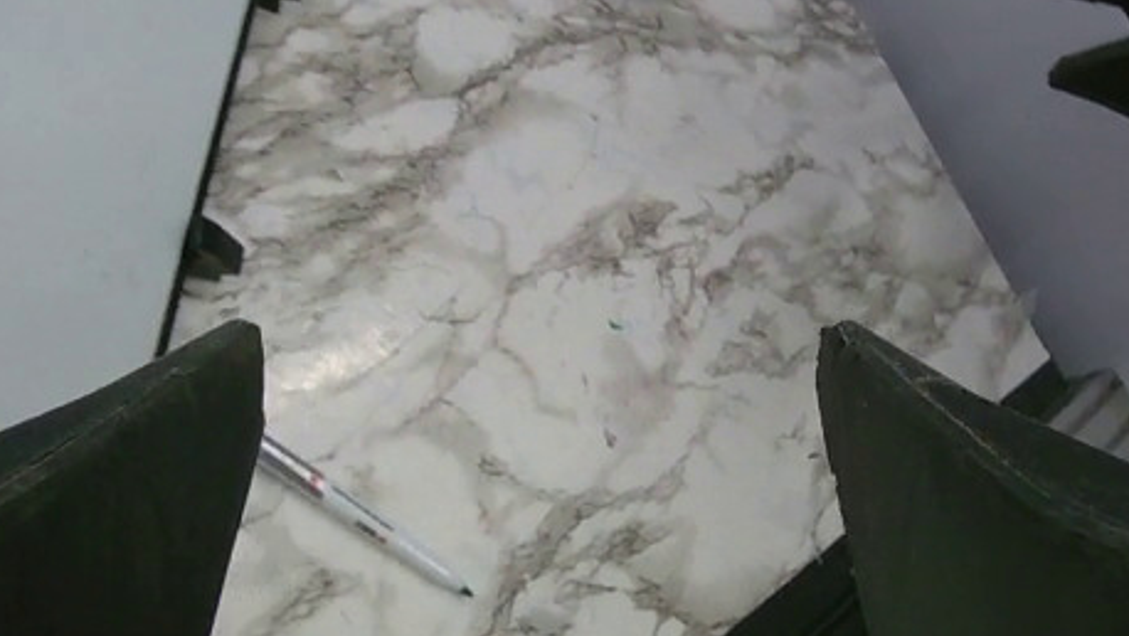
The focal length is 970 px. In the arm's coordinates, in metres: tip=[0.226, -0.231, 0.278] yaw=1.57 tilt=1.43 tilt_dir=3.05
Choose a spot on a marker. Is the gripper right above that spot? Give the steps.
Marker: pixel (326, 491)
Where the gripper would land: (158, 589)
Gap right in the image ≈ 0.054 m
Gap up in the image ≈ 0.041 m
Image right, in the arm's axes = (cos(yaw), sin(yaw)) = (cos(1.57), sin(1.57)) = (0.001, 1.000)
Image up, in the arm's axes = (-sin(yaw), cos(yaw)) = (-1.000, 0.001)
Move = gap right · image right + gap up · image up = 0.054 · (0.001, 1.000) + 0.041 · (-1.000, 0.001) = (-0.041, 0.054) m
Target = tip + move = (0.226, -0.231) + (-0.041, 0.054) = (0.185, -0.177) m
Length of the move = √((-0.041)² + 0.054²) = 0.068 m
Lined up (within 0.02 m)? 0.068 ≥ 0.02, so no
